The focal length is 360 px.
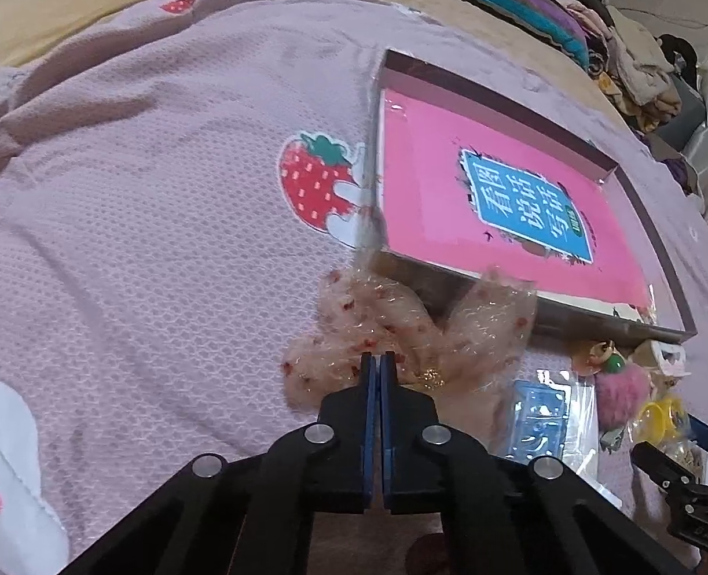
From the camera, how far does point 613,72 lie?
111.0 cm

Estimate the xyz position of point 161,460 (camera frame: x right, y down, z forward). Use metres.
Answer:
(-0.073, 0.065, 0.108)

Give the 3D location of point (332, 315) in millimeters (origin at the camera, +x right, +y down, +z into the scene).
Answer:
(-9, 12, 148)

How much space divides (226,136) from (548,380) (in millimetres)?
235

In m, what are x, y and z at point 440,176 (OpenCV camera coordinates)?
(0.059, -0.077, 0.234)

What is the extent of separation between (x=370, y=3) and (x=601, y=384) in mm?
545

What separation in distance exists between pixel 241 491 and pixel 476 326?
0.369 feet

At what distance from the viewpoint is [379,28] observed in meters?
0.349

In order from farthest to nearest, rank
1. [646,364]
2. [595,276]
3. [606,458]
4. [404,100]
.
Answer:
[404,100], [595,276], [646,364], [606,458]

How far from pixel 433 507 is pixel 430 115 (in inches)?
11.63

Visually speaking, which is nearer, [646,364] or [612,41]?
[646,364]

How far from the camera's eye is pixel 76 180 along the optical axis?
0.496 ft

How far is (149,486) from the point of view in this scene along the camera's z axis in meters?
0.102

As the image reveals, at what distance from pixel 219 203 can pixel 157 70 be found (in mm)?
132

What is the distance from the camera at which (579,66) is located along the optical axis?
2.868ft

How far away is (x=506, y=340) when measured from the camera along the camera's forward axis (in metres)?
0.140

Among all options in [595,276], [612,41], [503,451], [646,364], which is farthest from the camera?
[612,41]

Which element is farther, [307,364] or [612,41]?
[612,41]

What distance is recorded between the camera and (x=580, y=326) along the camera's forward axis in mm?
174

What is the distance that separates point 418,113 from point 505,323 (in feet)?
0.691

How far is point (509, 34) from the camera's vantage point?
0.678m

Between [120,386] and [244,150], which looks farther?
[244,150]

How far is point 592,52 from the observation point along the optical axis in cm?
104.8
